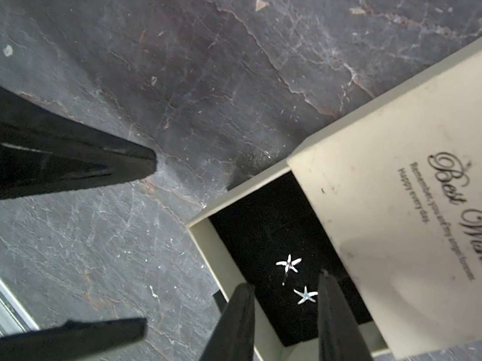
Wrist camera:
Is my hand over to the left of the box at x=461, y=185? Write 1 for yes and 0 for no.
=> 1
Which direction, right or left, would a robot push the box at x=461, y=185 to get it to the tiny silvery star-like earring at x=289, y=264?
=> Left.
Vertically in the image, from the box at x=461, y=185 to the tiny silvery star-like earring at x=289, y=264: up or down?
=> Down.
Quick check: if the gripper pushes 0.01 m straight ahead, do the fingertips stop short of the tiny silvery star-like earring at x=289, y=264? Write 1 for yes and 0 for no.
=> 1
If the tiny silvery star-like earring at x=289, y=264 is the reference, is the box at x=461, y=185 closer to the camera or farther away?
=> Closer.
